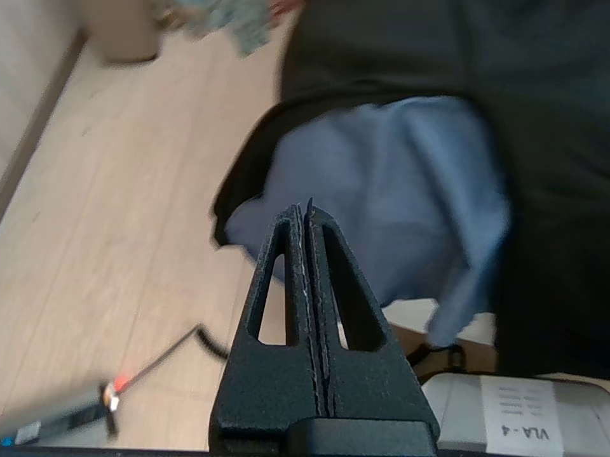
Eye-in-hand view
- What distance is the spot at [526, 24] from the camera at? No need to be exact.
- Looks like 0.37 metres.
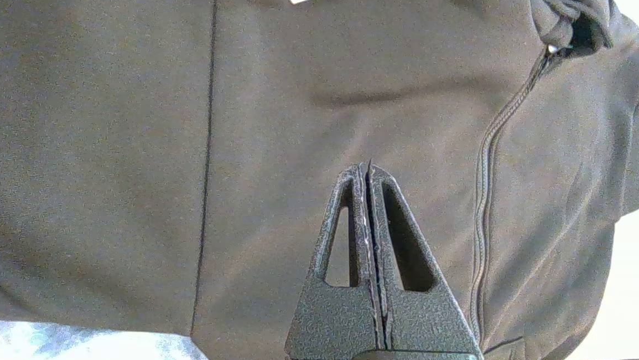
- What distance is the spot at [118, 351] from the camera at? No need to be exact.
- Looks like 0.20 metres.
